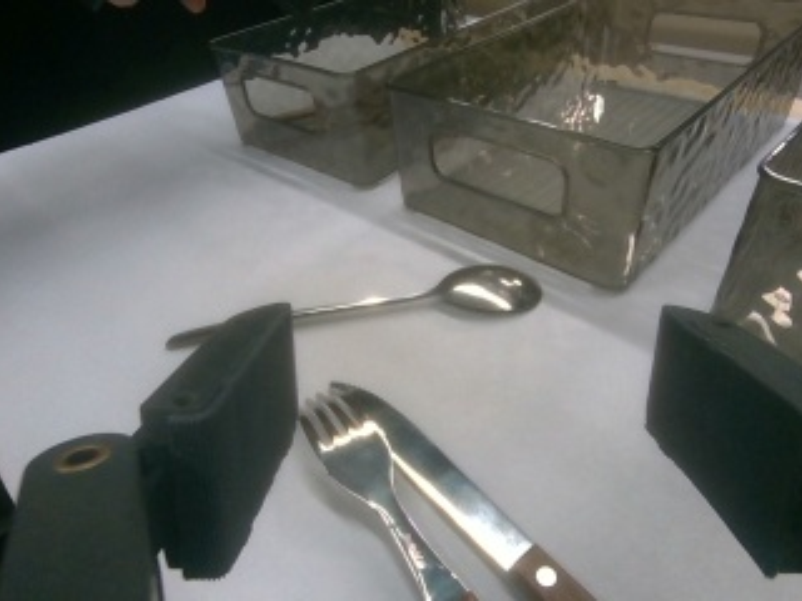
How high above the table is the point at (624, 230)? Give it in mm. 38 millimeters
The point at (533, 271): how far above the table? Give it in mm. 0 millimeters
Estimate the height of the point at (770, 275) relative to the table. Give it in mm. 43 millimeters
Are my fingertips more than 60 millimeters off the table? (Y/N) Y
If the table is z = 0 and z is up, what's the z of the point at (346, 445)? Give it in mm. 17 millimeters
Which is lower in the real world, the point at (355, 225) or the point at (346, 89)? The point at (355, 225)
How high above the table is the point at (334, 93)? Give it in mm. 64 millimeters
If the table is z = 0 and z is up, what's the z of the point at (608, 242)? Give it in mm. 30 millimeters
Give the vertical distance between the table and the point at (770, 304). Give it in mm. 30 millimeters
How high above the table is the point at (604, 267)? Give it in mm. 16 millimeters
